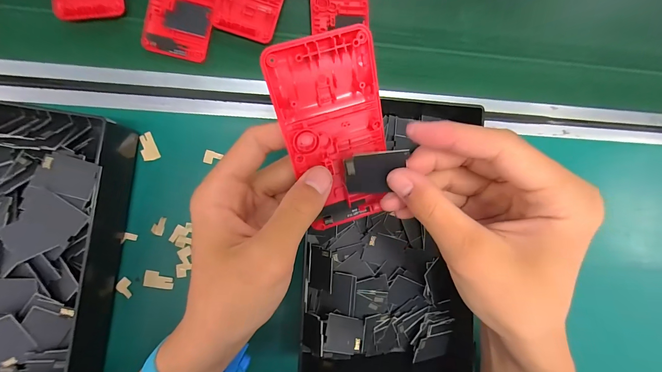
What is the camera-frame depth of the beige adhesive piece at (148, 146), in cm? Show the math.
Opposite edges: (144, 132), (154, 160)
Real size parallel to the image plane: about 2.9 cm
Apparent size = sqrt((154 - 144)^2 + (160 - 132)^2) = 30 px
Focal length: about 290 px
Distance = focal length * real size / apparent size = 290 * 2.9 / 30 = 28.0 cm
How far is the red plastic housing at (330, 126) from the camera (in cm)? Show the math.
Opposite edges: (312, 35), (367, 215)
Real size parallel to the image plane: about 11.8 cm
Apparent size = sqrt((367 - 312)^2 + (215 - 35)^2) = 188 px
Distance = focal length * real size / apparent size = 290 * 11.8 / 188 = 18.2 cm
